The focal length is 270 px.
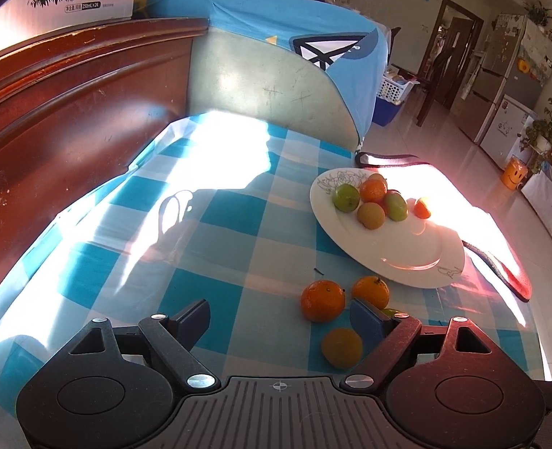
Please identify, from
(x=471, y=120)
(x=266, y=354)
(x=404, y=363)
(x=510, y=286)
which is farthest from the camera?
(x=471, y=120)

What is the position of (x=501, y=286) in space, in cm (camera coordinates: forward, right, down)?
(26.6, 30.8, 8.0)

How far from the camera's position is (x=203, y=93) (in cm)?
42.0

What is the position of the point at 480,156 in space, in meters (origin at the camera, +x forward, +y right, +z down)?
(2.061, 2.028, -0.712)

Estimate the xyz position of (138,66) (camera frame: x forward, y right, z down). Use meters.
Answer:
(0.243, -0.159, -0.184)

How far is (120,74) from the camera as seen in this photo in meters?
0.219

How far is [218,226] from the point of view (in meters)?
0.246

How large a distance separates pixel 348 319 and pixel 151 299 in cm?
15.2

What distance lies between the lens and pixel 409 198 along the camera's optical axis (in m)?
0.342

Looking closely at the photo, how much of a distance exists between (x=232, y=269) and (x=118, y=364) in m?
0.156

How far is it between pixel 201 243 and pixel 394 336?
183 millimetres

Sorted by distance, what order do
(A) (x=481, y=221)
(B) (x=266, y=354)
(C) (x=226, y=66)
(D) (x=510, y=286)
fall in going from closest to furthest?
(B) (x=266, y=354), (D) (x=510, y=286), (A) (x=481, y=221), (C) (x=226, y=66)

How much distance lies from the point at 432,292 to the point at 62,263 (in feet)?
1.145

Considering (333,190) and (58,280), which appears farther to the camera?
(333,190)

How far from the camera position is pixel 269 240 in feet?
0.808

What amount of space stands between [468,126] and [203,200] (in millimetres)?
3390

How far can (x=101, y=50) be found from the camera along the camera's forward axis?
16.3cm

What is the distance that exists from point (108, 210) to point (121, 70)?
0.150 meters

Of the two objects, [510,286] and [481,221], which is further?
[481,221]

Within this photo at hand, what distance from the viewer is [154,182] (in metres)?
0.284

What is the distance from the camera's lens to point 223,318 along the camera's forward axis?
7.16 inches

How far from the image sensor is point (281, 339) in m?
0.179

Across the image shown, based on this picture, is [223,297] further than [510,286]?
No
